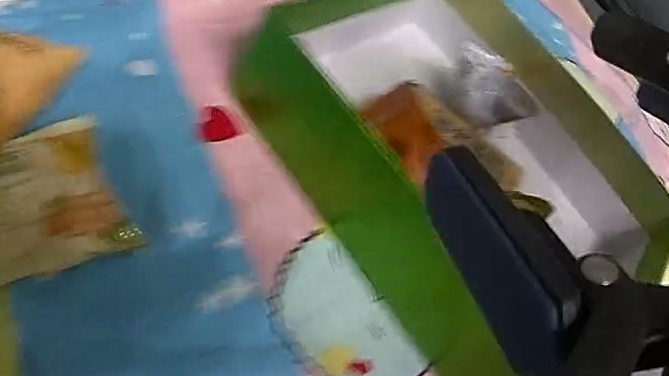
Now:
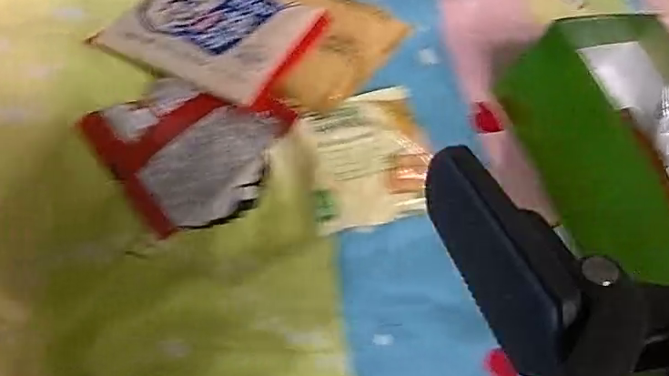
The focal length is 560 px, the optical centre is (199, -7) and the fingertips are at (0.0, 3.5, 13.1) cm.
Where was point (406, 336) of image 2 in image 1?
out of view
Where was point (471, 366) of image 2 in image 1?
out of view
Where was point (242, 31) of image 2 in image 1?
out of view
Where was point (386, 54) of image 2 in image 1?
[52, 85]
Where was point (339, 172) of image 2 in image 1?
out of view
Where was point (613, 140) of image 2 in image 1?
[356, 130]
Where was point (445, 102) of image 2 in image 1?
[157, 118]
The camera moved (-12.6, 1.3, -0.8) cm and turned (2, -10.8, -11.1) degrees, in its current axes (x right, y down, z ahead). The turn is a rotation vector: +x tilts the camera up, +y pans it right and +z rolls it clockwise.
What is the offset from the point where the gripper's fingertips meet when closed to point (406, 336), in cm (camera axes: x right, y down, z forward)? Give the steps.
Same point in image 1: out of view, so can't triangulate
Estimated depth ≈ 19.7 cm
Right of the camera ≈ 9.0 cm
Down from the camera ≈ 14.9 cm
Offset = (right, down, depth) - fingertips = (9.0, 14.9, 19.7) - (0.0, 3.5, 13.1) = (9.0, 11.4, 6.6) cm
Is that point where the fingertips would close? no
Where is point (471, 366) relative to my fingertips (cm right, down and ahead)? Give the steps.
Same point in image 1: out of view, so can't triangulate
Estimated depth ≈ 18.9 cm
Right of the camera ≈ 12.3 cm
Down from the camera ≈ 16.9 cm
Offset = (right, down, depth) - fingertips = (12.3, 16.9, 18.9) - (0.0, 3.5, 13.1) = (12.3, 13.4, 5.8) cm
Is that point where the fingertips would close? no
